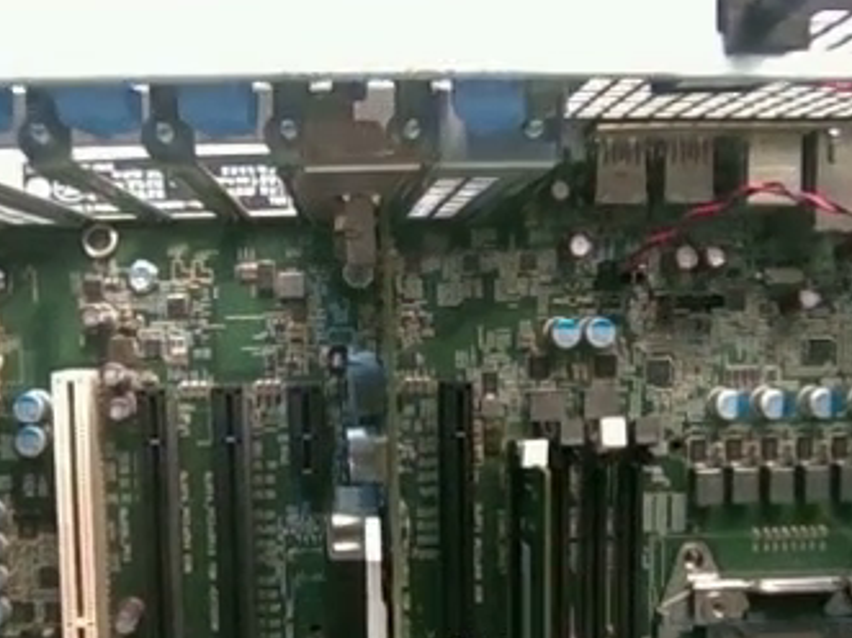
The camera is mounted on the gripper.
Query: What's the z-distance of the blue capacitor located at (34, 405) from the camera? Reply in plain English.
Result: Looks like 271 mm.
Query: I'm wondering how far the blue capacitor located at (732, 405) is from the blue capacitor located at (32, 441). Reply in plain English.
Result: Straight line: 190 mm.
